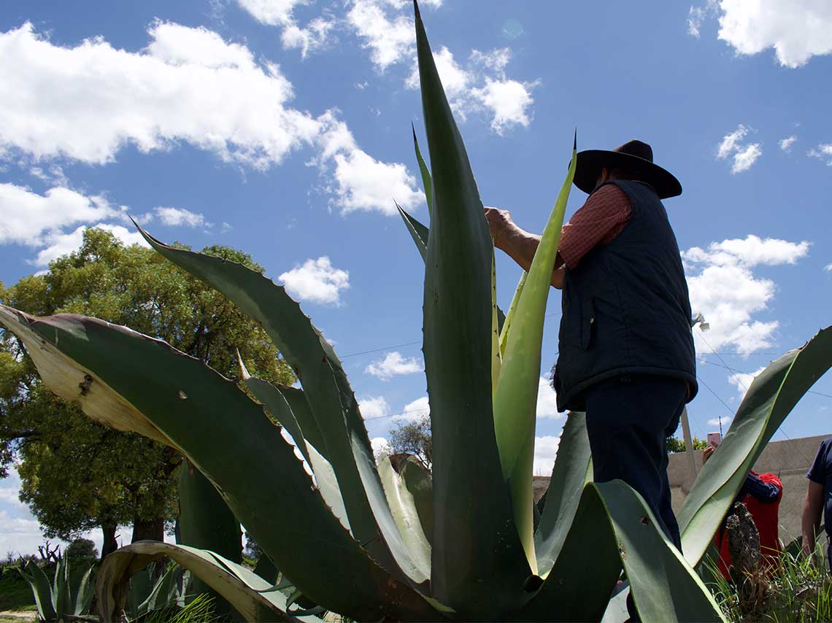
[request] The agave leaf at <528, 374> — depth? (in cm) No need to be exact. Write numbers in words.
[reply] two hundred sixty-four centimetres
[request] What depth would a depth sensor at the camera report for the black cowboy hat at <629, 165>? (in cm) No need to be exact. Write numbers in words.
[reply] three hundred forty-nine centimetres
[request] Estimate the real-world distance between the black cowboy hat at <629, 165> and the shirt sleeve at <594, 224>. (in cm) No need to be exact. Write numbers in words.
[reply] fifty-three centimetres
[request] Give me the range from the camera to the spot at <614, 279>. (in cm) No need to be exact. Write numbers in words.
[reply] three hundred two centimetres
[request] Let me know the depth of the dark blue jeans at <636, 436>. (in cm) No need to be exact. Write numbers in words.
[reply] two hundred seventy-seven centimetres
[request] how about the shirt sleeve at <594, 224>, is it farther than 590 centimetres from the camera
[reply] no
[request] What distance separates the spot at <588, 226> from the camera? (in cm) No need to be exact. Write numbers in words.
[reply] three hundred nine centimetres
